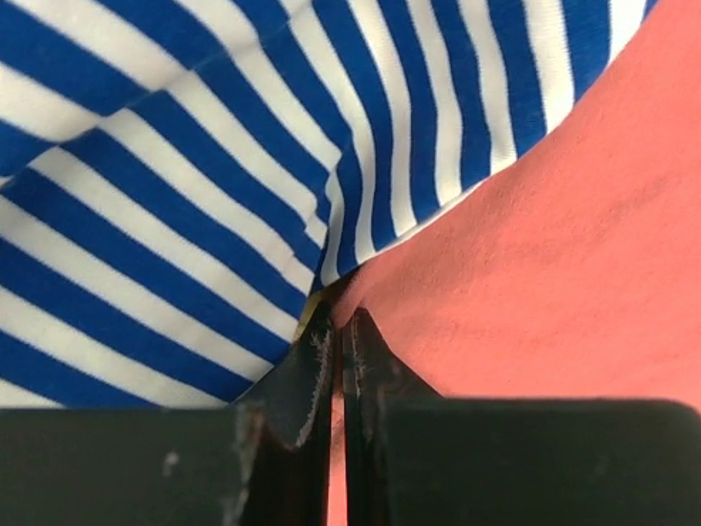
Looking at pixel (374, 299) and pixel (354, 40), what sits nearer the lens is pixel (354, 40).
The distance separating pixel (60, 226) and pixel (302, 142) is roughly 3.9 cm.
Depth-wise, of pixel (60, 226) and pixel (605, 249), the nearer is pixel (60, 226).
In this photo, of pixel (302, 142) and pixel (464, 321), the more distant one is pixel (464, 321).
